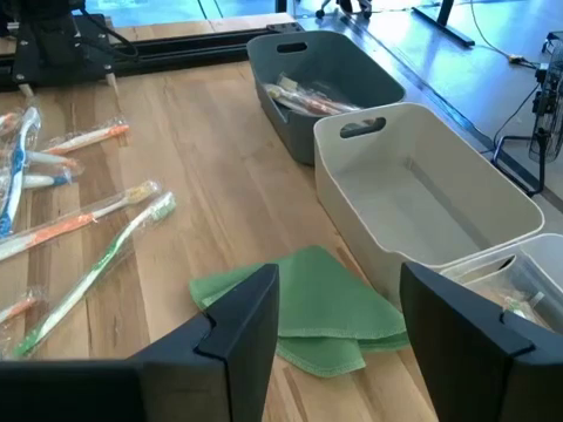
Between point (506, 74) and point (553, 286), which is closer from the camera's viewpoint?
point (553, 286)

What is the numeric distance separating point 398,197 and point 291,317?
0.623 feet

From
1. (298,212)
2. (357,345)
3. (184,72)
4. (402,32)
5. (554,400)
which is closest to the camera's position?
(554,400)

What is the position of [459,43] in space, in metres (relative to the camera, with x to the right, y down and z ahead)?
(1.342, -1.263, 2.748)

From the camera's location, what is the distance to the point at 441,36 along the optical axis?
2.822 metres

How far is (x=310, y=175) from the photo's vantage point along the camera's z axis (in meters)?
0.441

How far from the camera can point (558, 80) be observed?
150.9 cm

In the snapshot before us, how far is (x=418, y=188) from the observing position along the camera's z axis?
42.0 centimetres

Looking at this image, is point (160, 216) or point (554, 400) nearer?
point (554, 400)

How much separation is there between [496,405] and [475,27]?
3619 millimetres

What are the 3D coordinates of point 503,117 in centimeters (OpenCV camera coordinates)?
(128.0, -53.8, 207.8)

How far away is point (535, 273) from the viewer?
0.312 metres

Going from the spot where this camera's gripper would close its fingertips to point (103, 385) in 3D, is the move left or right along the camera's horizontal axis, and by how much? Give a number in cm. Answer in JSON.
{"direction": "left", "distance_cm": 3.5}

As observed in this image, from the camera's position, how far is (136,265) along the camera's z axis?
0.350m

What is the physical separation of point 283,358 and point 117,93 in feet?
1.440

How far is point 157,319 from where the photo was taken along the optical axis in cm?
31.5

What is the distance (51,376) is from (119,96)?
570 millimetres

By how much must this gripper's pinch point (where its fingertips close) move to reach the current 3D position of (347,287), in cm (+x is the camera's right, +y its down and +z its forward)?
(3.7, 4.6, 20.9)

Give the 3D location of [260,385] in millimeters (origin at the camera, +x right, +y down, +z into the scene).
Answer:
(-4, 38, 82)

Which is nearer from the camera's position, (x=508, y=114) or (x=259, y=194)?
(x=259, y=194)

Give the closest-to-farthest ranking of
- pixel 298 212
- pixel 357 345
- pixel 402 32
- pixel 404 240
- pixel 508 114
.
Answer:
pixel 357 345
pixel 404 240
pixel 298 212
pixel 508 114
pixel 402 32

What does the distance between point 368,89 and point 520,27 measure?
134.41 inches

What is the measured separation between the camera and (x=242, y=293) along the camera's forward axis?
3.28 inches

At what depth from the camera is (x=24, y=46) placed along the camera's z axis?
1.838ft

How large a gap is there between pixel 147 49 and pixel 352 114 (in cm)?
39.7

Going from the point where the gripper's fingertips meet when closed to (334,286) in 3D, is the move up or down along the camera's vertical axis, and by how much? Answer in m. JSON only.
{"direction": "down", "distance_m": 0.046}

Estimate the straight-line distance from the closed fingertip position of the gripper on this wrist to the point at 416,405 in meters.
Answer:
0.220
